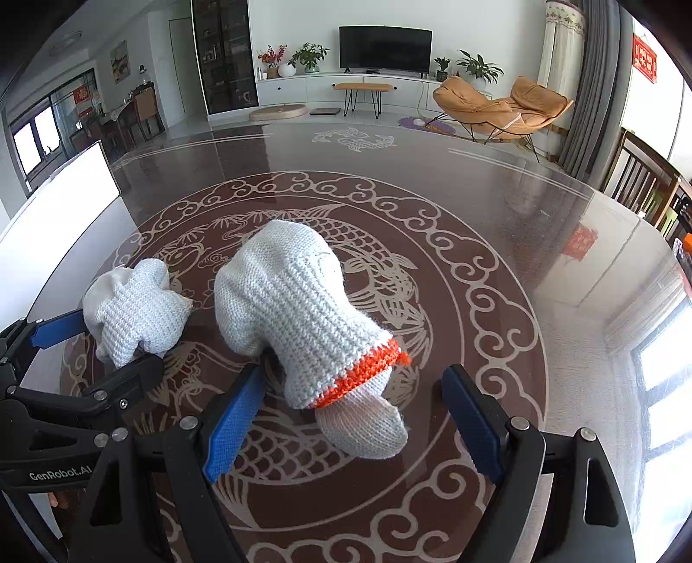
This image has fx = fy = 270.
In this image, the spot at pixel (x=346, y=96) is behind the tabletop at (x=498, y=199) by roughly 175 cm.
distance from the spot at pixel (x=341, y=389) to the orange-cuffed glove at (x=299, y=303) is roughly 3 cm
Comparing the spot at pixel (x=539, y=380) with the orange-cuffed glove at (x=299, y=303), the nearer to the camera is the orange-cuffed glove at (x=299, y=303).
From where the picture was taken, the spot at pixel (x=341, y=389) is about 8 cm away.
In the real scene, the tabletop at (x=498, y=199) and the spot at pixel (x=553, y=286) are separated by 10 cm, point to point.
